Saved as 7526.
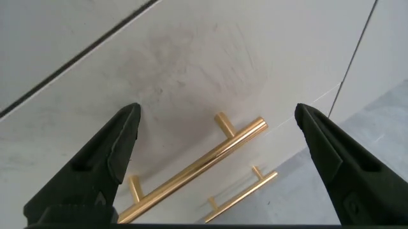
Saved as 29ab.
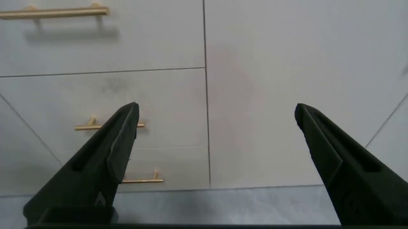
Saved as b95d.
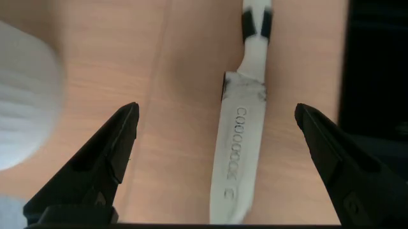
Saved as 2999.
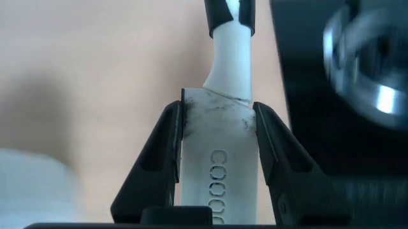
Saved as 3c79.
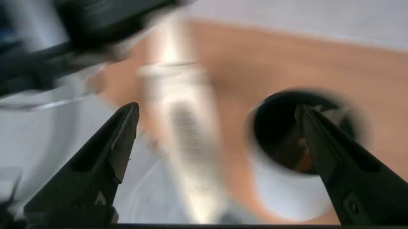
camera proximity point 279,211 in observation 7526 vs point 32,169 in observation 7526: Point 32,169 in observation 7526
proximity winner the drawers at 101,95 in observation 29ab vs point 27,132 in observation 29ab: The drawers at 101,95 in observation 29ab
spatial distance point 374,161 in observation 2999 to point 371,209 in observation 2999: 0.066m
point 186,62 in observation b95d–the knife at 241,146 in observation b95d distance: 0.117m
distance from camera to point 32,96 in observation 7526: 0.092m
